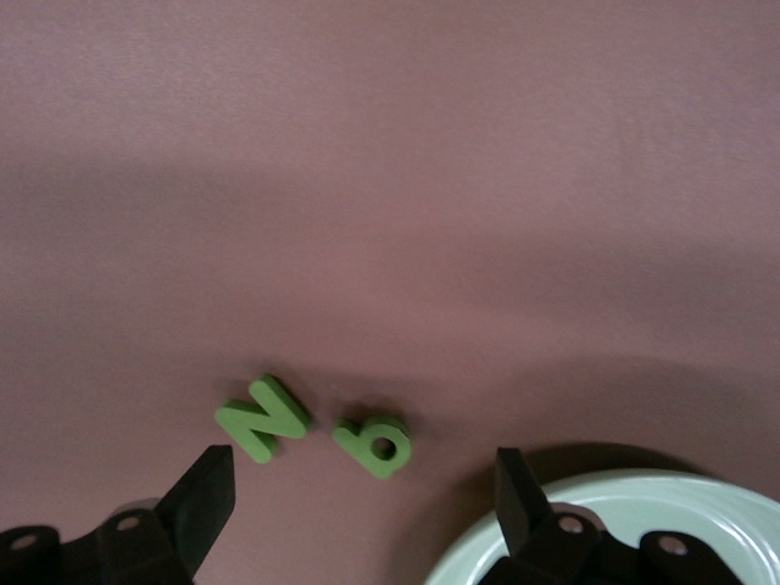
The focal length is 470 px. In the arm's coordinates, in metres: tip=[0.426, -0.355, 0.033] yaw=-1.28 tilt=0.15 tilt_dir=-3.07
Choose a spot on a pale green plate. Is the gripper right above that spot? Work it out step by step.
Pale green plate: at (638, 502)
Going straight down, the gripper lands at: (372, 425)
Error right in the picture ≈ 0.116 m
Error up in the picture ≈ -0.039 m
Picture right, in the arm's axes = (cos(yaw), sin(yaw)) = (cos(-1.28), sin(-1.28)) = (0.287, -0.958)
Picture up, in the arm's axes = (-sin(yaw), cos(yaw)) = (0.958, 0.287)
Move = error right × picture right + error up × picture up = 0.116 × (0.287, -0.958) + (-0.039) × (0.958, 0.287) = (-0.004, -0.122) m
New position = tip + move = (0.426, -0.355) + (-0.004, -0.122) = (0.422, -0.477) m
Distance to move = √((-0.004)² + (-0.122)²) = 0.122 m
Lined up (within 0.02 m)? 0.122 ≥ 0.02, so no
